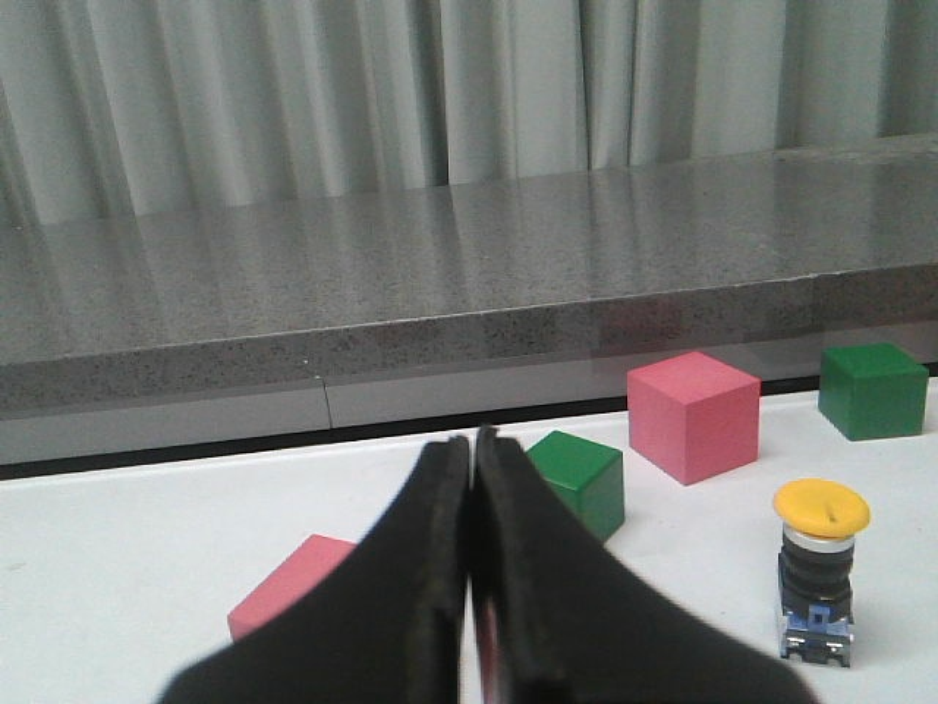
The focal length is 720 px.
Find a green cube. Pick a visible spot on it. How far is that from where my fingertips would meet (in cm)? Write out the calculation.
Where the fingertips would meet: pixel (467, 528), depth: about 11.6 cm
Green cube: pixel (581, 470), depth: about 40.4 cm
Ahead = object depth - fingertip depth = 40.4 - 11.6 = 28.8 cm
Right of the fingertips: about 6.3 cm
Down from the fingertips: about 4.9 cm
Straight-line distance = sqrt(ahead^2 + right^2 + down^2) = sqrt(28.8^2 + 6.3^2 + 4.9^2) = 29.9 cm
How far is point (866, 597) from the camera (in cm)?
36.0
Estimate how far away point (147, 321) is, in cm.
58.2
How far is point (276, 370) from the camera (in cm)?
53.2
